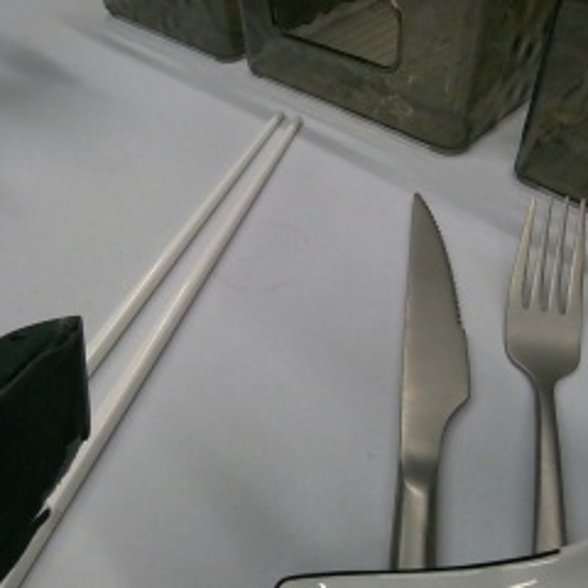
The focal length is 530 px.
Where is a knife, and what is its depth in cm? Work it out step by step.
Location: (437, 373)
Endpoints: (403, 381), (470, 385)
Apparent size = √((470 − 403)² + (385 − 381)²) = 67 px
True size ≈ 2.0 cm
Distance = focal length × true size ÷ apparent size = 530 × 2.0 ÷ 67 = 15.8 cm
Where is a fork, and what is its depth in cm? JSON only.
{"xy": [545, 312], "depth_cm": 18.2}
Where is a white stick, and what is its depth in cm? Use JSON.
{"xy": [118, 398], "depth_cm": 17.8}
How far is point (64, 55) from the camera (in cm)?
37.1
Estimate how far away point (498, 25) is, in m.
0.209
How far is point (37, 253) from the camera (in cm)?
23.3
